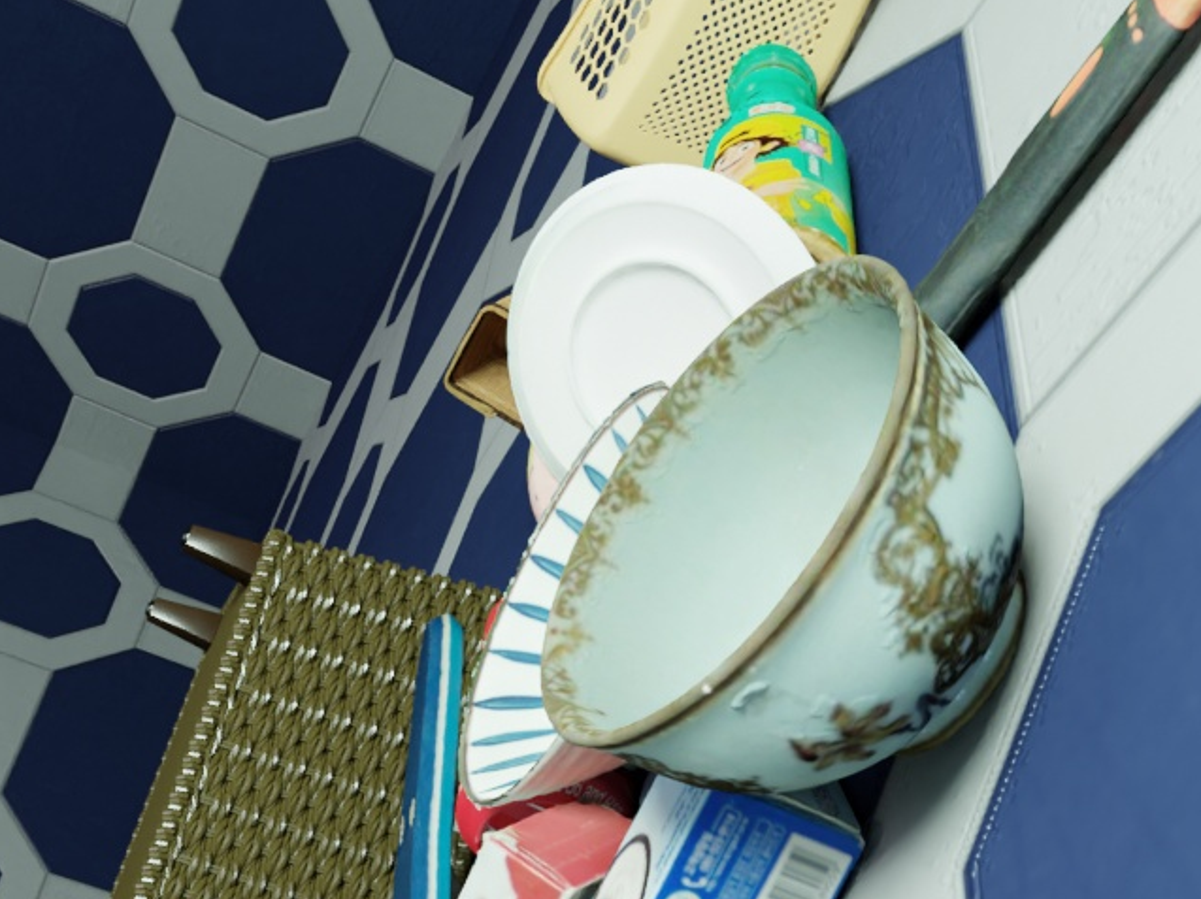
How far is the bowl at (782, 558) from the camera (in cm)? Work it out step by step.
Edge pixels: (792, 277), (792, 792)
True span ≈ 15.0 cm
Apparent span = 792 - 277 = 515 px
Focal length ≈ 1730 px
Distance = focal length * true span / apparent span = 1730 * 15.0 / 515 = 50.4 cm
